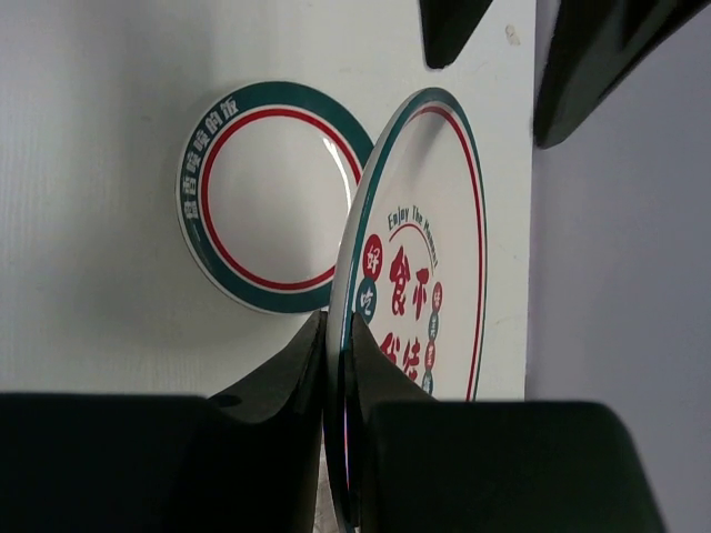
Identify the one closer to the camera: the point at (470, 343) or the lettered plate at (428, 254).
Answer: the lettered plate at (428, 254)
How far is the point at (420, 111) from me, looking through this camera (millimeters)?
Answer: 163 millimeters
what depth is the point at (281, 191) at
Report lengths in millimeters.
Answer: 378 millimeters
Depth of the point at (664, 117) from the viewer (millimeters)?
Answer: 486 millimeters
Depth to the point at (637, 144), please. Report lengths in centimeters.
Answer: 51.0 centimeters
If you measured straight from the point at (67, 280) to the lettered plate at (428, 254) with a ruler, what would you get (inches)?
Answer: 10.0 inches
